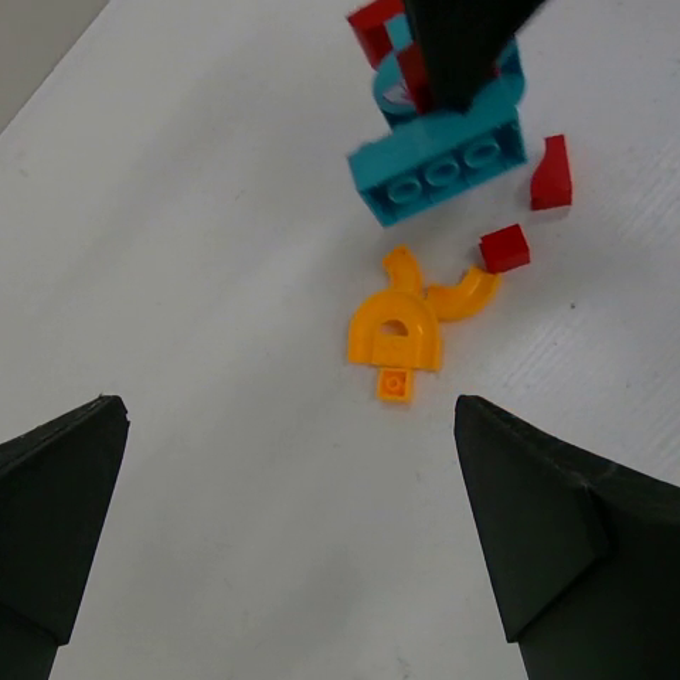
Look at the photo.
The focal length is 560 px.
* **the tiny red lego at pixel (506, 251) - width:** 2.1 centimetres
